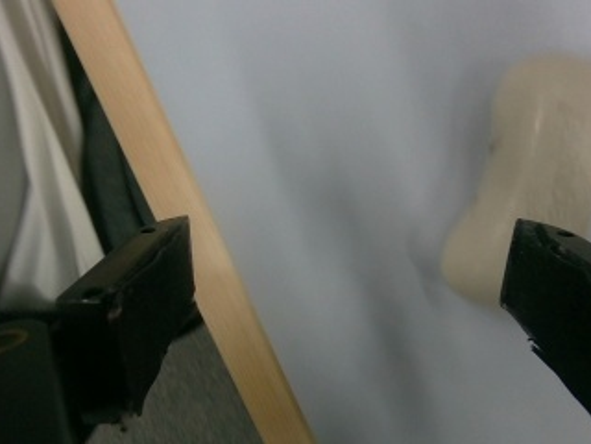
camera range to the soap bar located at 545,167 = 132 mm.
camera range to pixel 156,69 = 174 mm.
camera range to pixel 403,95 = 164 mm.
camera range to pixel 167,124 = 183 mm.
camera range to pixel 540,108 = 132 mm.
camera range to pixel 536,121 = 132 mm.
